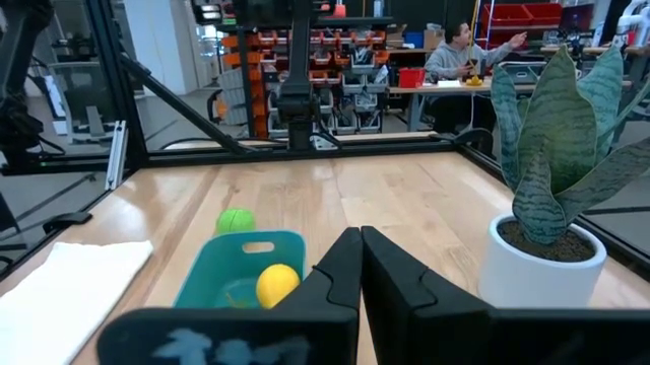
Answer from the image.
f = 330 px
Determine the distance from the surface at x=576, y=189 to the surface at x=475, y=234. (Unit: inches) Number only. 8.4
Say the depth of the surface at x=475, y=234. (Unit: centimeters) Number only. 46.2
